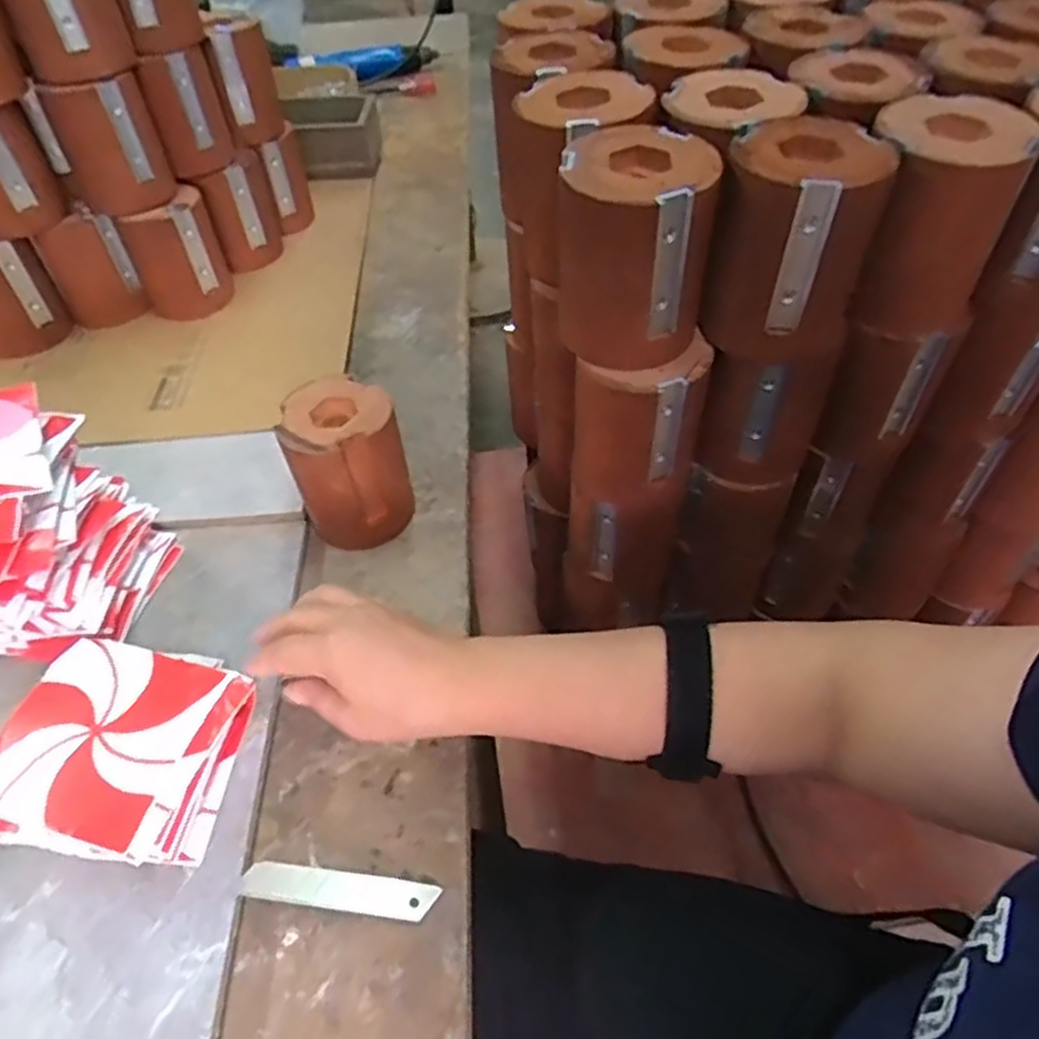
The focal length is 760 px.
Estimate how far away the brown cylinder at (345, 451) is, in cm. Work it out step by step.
Edges: (324, 377), (367, 549)
Physical size ≈ 12.6 cm
Apparent size = √((367 - 324)² + (549 - 377)²) = 177 px
Distance from the camera = focal length × physical size / apparent size = 760 × 12.6 / 177 = 54.1 cm
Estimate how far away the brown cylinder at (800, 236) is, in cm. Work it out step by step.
Edges: (819, 116), (777, 359)
Physical size ≈ 13.4 cm
Apparent size = √((819 - 777)² + (359 - 116)²) = 247 px
Distance from the camera = focal length × physical size / apparent size = 760 × 13.4 / 247 = 41.2 cm
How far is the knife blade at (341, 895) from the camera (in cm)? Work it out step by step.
Edges: (243, 876), (434, 904)
Physical size ≈ 10.1 cm
Apparent size = √((434 - 243)² + (904 - 876)²) = 193 px
Distance from the camera = focal length × physical size / apparent size = 760 × 10.1 / 193 = 39.8 cm
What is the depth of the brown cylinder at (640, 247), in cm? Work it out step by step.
Edges: (648, 125), (609, 369)
Physical size ≈ 13.3 cm
Apparent size = √((648 - 609)² + (369 - 125)²) = 247 px
Distance from the camera = focal length × physical size / apparent size = 760 × 13.3 / 247 = 40.9 cm
